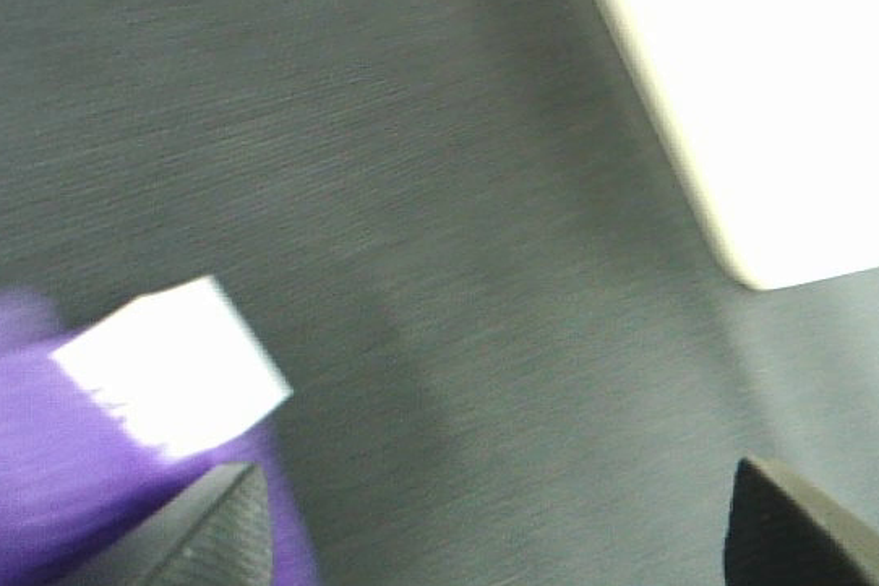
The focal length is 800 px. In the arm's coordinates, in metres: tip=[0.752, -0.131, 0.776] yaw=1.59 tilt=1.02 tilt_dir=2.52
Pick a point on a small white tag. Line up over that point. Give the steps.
Small white tag: pixel (169, 364)
Going straight down, the gripper lands at: (325, 541)
Offset right in the picture: about -0.034 m
Offset up in the picture: about 0.027 m
Picture right, in the arm's axes = (cos(yaw), sin(yaw)) = (cos(1.59), sin(1.59)) = (-0.019, 1.000)
Picture up, in the arm's axes = (-sin(yaw), cos(yaw)) = (-1.000, -0.019)
Move = offset right * picture right + offset up * picture up = -0.034 * (-0.019, 1.000) + 0.027 * (-1.000, -0.019) = (-0.026, -0.035) m
Goal = tip + move = (0.752, -0.131) + (-0.026, -0.035) = (0.726, -0.166) m
Length of the move = sqrt((-0.026)^2 + (-0.035)^2) = 0.044 m
Lined up before moving (within 0.02 m)? 0.044 >= 0.02, so no
